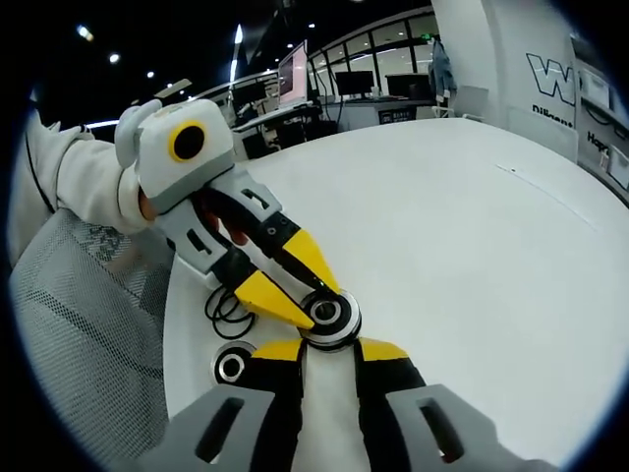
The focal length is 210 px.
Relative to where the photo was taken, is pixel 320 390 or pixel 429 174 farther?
pixel 429 174

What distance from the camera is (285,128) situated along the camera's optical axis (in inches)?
124.27

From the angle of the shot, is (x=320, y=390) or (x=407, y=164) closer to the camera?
(x=320, y=390)

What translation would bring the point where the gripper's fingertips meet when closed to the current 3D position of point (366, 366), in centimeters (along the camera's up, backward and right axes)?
(0.9, 4.9, 1.3)

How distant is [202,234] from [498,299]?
0.721 feet

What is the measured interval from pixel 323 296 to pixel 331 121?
262.6cm

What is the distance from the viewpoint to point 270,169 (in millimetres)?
426

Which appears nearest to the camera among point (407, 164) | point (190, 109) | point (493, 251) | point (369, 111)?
point (190, 109)

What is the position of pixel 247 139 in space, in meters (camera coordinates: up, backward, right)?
(1.850, -3.257, -1.414)

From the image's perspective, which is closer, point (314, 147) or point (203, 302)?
point (203, 302)

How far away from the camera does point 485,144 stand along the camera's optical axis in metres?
0.39

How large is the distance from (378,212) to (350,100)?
2.48 metres

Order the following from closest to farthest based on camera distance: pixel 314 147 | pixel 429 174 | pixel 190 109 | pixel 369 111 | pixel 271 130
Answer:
1. pixel 190 109
2. pixel 429 174
3. pixel 314 147
4. pixel 369 111
5. pixel 271 130

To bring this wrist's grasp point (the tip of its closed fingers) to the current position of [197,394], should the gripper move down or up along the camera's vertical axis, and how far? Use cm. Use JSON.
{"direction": "down", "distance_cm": 5.2}

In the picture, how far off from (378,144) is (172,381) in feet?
1.77

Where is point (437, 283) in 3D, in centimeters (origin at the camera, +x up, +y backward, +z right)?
(-3.3, -14.2, 8.7)

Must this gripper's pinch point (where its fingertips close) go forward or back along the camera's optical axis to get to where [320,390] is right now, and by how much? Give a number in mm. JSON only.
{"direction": "back", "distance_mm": 24}

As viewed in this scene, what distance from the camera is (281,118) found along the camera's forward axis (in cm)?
59.4

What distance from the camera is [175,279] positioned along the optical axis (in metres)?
0.20

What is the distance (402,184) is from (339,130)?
96.84 inches

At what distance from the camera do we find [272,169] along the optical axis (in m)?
0.42

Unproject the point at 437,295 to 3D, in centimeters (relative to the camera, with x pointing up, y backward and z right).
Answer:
(-4.0, -13.4, 8.3)

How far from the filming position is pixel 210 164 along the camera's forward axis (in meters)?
0.12

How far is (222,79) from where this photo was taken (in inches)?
141.95

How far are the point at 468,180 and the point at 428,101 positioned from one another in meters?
2.27

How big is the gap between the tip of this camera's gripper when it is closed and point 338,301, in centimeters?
2.4

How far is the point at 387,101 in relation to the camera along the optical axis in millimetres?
1680
